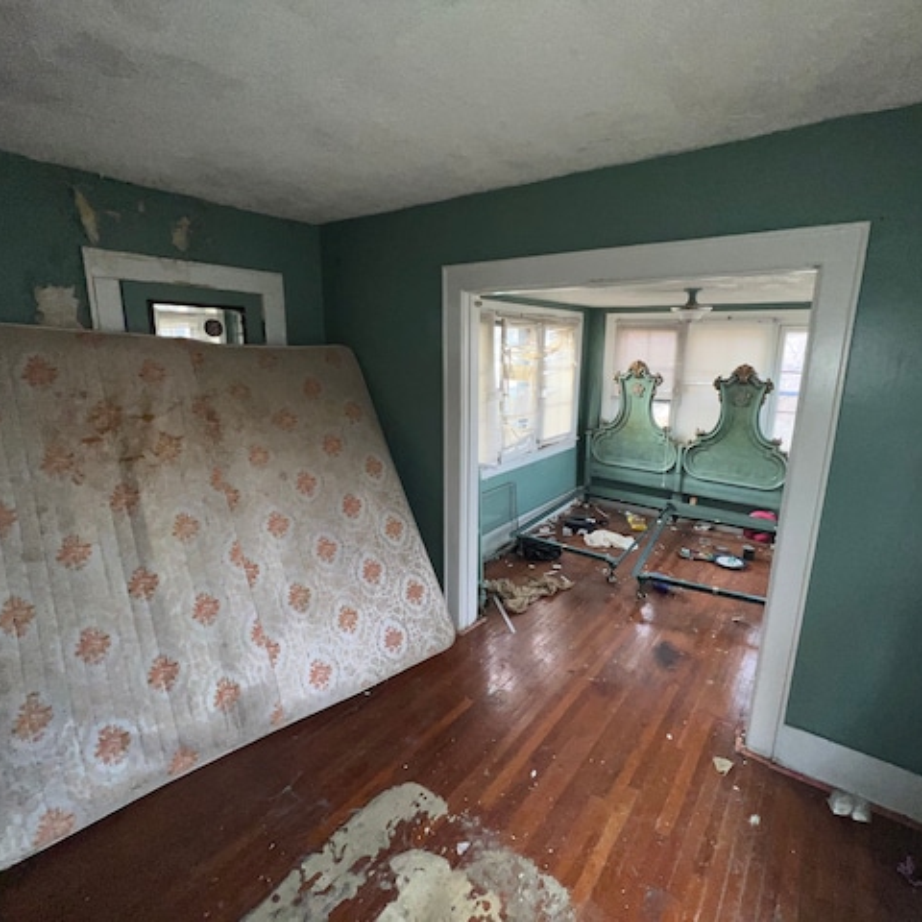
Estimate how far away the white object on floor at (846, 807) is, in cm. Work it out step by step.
Edge pixels: (827, 800), (872, 812)
Real span ≈ 15.9 cm
Span in pixels = √((872 − 827)² + (812 − 800)²) = 47 px
Focal length ≈ 490 px
Depth = focal length × real span / span in pixels = 490 × 15.9 / 47 = 165.8 cm
